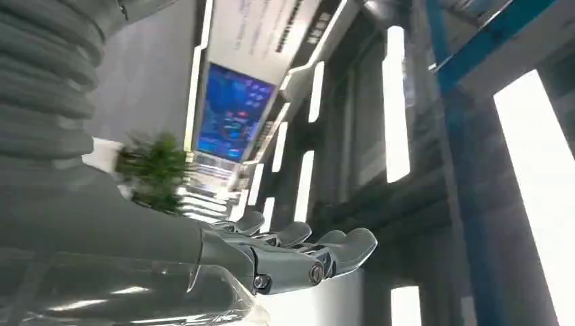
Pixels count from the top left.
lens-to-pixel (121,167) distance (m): 2.5
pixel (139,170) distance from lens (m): 2.5
